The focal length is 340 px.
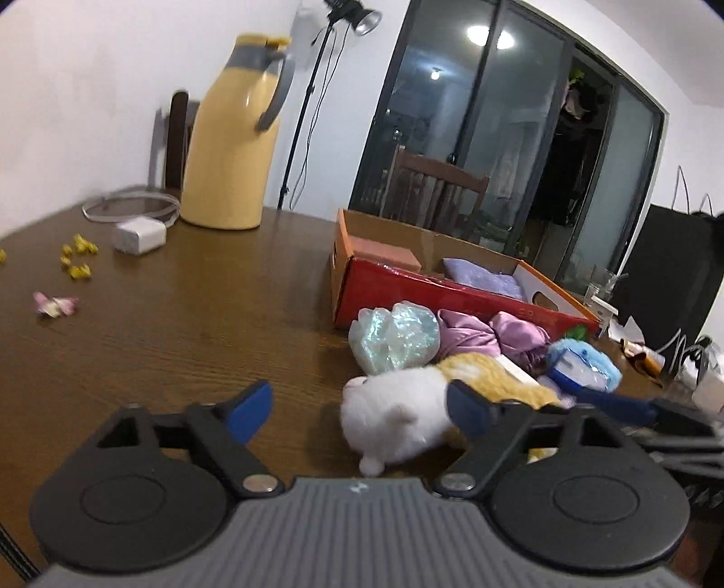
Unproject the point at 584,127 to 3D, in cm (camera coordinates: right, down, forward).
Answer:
(209.8, -164.0, 233.9)

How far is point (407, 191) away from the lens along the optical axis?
4.928ft

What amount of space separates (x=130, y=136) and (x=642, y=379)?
42.93 inches

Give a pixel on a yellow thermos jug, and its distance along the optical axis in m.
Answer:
(235,136), 0.411 m

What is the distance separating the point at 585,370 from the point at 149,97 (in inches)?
35.06

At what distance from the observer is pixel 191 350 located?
0.743 ft

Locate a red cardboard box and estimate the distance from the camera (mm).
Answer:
[407,290], 298 mm

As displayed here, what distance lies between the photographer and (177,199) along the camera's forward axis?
0.565m

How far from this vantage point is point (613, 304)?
679mm

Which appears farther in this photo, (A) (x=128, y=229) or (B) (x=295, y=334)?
(A) (x=128, y=229)

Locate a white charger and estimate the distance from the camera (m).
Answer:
[140,235], 0.317 m

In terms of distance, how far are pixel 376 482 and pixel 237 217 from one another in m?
0.482

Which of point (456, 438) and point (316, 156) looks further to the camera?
point (316, 156)

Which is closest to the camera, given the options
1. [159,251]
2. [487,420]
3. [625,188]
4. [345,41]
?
[487,420]

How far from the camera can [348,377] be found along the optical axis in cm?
25.2

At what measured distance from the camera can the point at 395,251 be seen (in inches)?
18.95

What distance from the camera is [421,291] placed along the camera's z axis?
0.300 m

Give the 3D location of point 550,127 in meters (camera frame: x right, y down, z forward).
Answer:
(1.306, -1.197, 1.826)

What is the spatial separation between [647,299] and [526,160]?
1.781 meters

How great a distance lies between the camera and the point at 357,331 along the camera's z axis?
245 mm
